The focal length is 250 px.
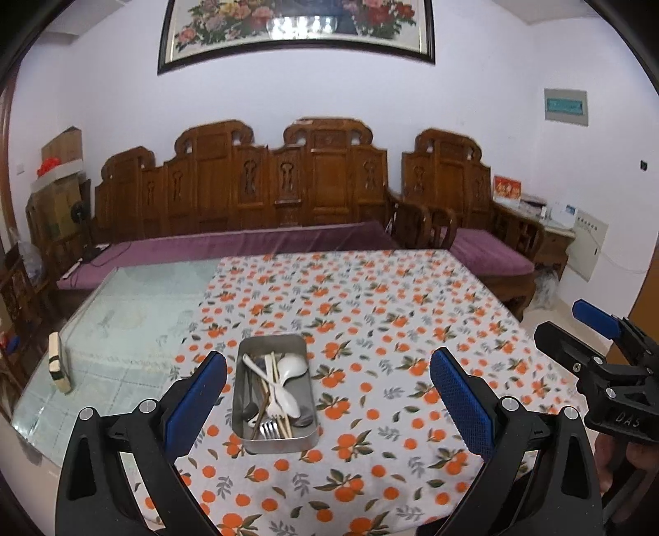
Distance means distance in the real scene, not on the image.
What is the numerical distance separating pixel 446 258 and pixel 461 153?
1023mm

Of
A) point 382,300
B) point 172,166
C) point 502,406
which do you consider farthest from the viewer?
point 172,166

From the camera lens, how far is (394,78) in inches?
45.92

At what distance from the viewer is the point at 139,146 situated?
1165 mm

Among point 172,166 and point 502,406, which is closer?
point 502,406

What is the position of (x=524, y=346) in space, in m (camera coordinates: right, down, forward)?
(0.482, 0.162, 0.471)

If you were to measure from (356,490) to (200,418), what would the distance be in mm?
303

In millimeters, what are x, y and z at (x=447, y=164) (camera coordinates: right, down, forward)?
(770, -759, 1404)

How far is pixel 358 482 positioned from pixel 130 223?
1892mm

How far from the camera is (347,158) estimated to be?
1369mm

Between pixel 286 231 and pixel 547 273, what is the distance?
1.81 m

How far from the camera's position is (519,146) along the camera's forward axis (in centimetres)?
135.7

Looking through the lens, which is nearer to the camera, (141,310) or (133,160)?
(141,310)

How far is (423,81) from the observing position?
1.17m

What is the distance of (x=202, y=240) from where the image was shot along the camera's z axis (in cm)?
129.1

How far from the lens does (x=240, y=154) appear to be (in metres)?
1.30

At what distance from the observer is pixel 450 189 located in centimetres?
146.4

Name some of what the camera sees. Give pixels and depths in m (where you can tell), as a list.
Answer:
- small block (58, 363)
- purple cushion (247, 245): 1.217 m
- orange-print tablecloth (371, 322): 0.570 m
- metal tray (244, 412): 0.355 m
- fork (270, 429): 0.329 m
